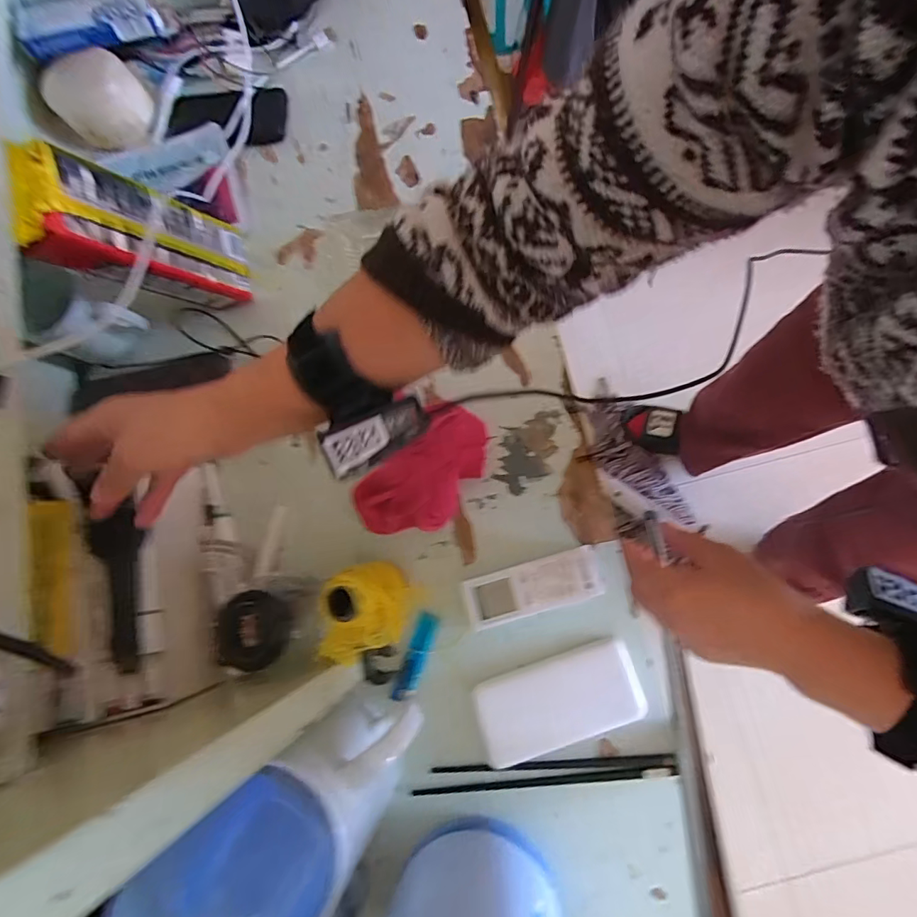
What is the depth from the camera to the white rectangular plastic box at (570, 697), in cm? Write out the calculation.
Edge pixels: (478, 729), (637, 675)
True size parallel to the image plane ≈ 14.7 cm
Apparent size = √((637 − 478)² + (729 − 675)²) = 168 px
Focal length ≈ 500 px
Depth = focal length × true size / apparent size = 500 × 14.7 / 168 = 43.8 cm
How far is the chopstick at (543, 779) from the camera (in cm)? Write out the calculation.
Edge pixels: (416, 787), (677, 767)
True size parallel to the image plane ≈ 22.3 cm
Apparent size = √((677 − 416)² + (787 − 767)²) = 262 px
Depth = focal length × true size / apparent size = 500 × 22.3 / 262 = 42.6 cm
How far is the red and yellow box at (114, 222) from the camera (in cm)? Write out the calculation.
Edge pixels: (11, 190), (249, 270)
True size parallel to the image plane ≈ 22.6 cm
Apparent size = √((249 − 11)² + (270 − 190)²) = 251 px
Depth = focal length × true size / apparent size = 500 × 22.6 / 251 = 45.0 cm
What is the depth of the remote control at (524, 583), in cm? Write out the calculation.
Edge pixels: (466, 607), (598, 570)
True size parallel to the image plane ≈ 12.5 cm
Apparent size = √((598 − 466)² + (607 − 570)²) = 137 px
Depth = focal length × true size / apparent size = 500 × 12.5 / 137 = 45.6 cm
